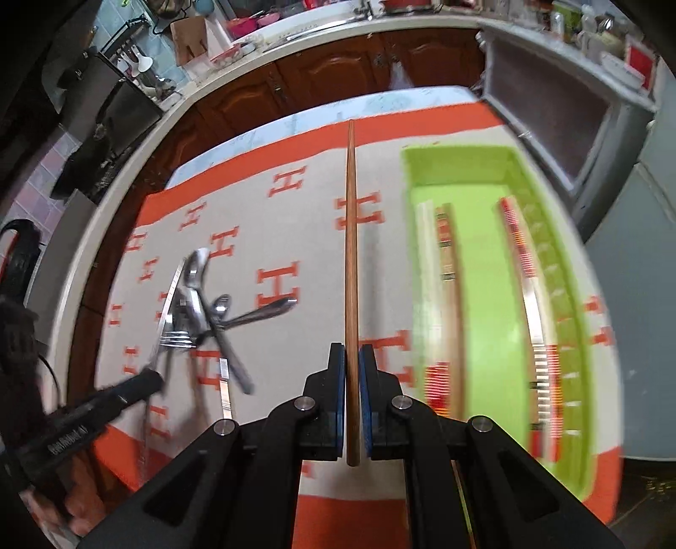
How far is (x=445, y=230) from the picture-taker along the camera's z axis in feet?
0.71

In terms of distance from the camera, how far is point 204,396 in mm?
207

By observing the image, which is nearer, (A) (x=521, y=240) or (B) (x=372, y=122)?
(A) (x=521, y=240)

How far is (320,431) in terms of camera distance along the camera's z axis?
0.07m

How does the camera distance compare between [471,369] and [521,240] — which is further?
[521,240]

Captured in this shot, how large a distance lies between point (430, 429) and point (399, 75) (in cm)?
99.6

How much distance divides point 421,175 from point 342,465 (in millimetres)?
265

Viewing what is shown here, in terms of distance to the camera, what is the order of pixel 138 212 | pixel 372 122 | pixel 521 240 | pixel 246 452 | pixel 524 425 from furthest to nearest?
pixel 138 212 > pixel 372 122 > pixel 521 240 > pixel 524 425 > pixel 246 452

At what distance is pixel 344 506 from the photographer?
0.14m

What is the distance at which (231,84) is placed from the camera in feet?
2.08

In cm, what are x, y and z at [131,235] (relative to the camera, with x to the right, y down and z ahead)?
(-44.3, -10.8, 37.9)

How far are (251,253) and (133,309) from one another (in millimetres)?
238

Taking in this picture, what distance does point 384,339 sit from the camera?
0.19m

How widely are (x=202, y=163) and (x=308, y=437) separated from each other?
0.57 metres

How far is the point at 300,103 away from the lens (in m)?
0.76

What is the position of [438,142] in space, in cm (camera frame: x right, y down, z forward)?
(11.0, -18.3, 27.3)

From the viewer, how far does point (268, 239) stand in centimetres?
26.7

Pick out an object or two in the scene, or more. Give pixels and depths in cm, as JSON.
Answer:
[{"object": "green tray", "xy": [456, 156], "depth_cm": 21.2}, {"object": "wooden chopstick", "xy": [351, 254], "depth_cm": 13.8}]
